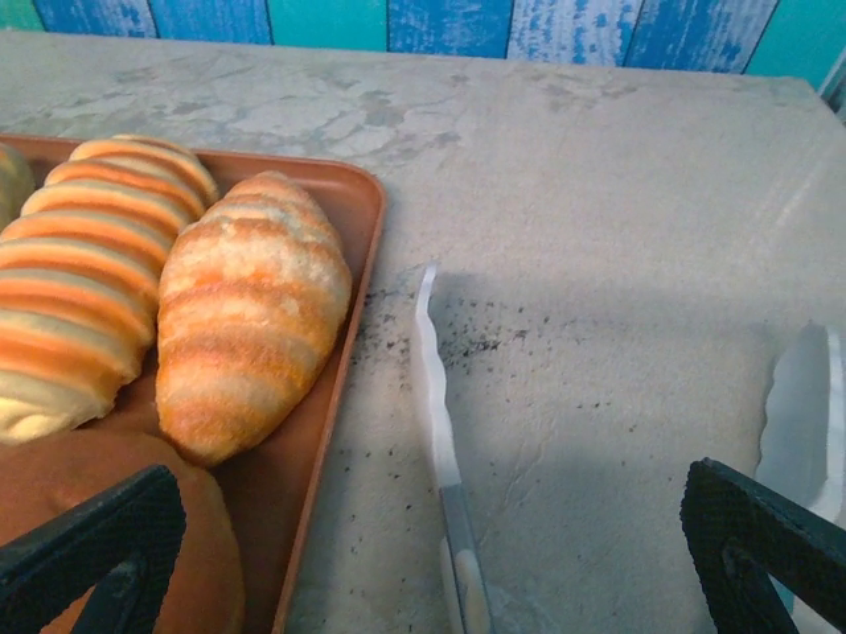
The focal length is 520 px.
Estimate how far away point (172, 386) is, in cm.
15.9
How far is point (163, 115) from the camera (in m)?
0.325
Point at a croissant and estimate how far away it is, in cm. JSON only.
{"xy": [251, 311], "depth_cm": 16.9}
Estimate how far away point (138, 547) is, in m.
0.084
